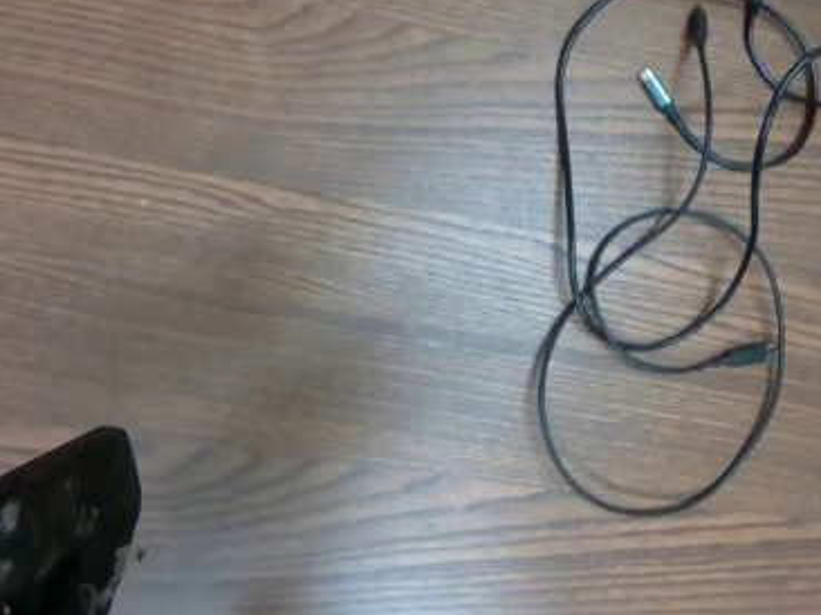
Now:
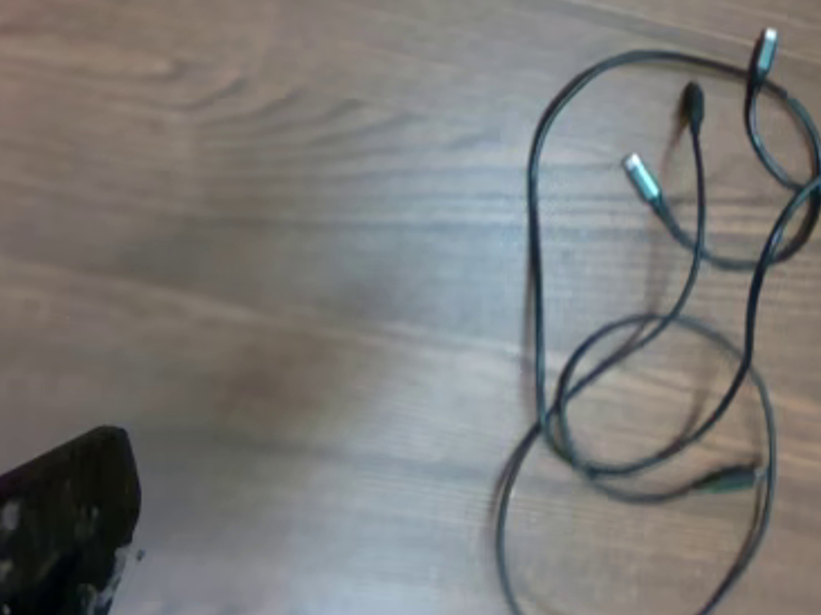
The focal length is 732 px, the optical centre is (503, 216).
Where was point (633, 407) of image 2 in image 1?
[655, 289]
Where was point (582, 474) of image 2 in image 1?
[612, 348]
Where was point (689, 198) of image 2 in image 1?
[698, 107]
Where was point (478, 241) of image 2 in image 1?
[515, 143]
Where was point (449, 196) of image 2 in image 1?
[488, 104]
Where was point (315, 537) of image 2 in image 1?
[379, 400]
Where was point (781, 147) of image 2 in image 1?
[778, 63]
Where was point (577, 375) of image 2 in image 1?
[604, 261]
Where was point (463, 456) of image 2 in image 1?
[507, 330]
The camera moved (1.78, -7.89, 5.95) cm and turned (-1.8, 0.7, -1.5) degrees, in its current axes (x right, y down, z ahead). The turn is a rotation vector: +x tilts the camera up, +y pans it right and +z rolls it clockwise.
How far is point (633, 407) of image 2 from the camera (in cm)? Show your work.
In image 1: (655, 289)
Lens distortion: small
With the camera's turn undone = (655, 289) rotated by (1.8, -0.7, 1.5) degrees = (644, 270)
Disparity in y = 270 - 407 = -137 px
Pixels from centre = 270 - 216 = 54 px
Depth = (focal length * move down - pixels from centre * move ahead) / disparity = (732 * (-7.89) - 54 * 5.95) / (-137) = (-5775.48 - 321.3) / (-137) = -6096.78 / (-137) = 44.5 cm
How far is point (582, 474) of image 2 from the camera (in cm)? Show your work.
In image 1: (612, 348)
Lens distortion: small
With the camera's turn undone = (612, 348) rotated by (1.8, -0.7, 1.5) degrees = (599, 327)
Disparity in y = 327 - 474 = -147 px
Pixels from centre = 327 - 216 = 111 px
Depth = (focal length * move down - pixels from centre * move ahead) / disparity = (732 * (-7.89) - 111 * 5.95) / (-147) = (-5775.48 - 660.45) / (-147) = -6435.93 / (-147) = 43.8 cm
